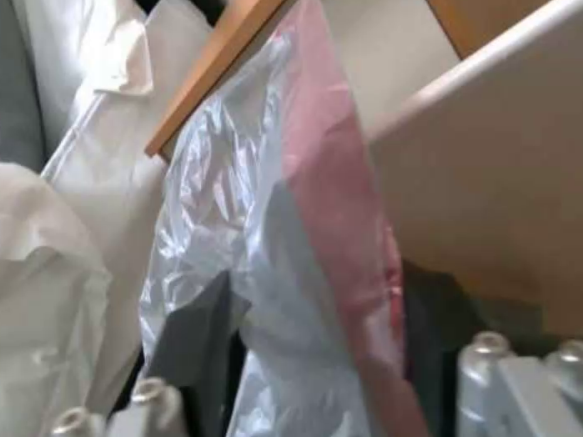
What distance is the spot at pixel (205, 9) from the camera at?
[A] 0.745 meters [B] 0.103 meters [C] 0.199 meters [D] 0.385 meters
[A] 0.745 meters
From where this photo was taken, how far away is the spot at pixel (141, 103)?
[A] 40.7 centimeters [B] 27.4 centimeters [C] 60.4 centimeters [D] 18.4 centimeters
[C] 60.4 centimeters
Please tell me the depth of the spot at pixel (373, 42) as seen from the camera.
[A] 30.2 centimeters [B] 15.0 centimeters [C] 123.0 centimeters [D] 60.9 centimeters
[A] 30.2 centimeters
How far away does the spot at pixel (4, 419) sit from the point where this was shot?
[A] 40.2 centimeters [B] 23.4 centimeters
[A] 40.2 centimeters
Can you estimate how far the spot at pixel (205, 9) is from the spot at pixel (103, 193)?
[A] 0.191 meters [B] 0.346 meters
[B] 0.346 meters
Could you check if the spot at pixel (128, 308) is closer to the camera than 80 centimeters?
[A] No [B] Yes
[B] Yes
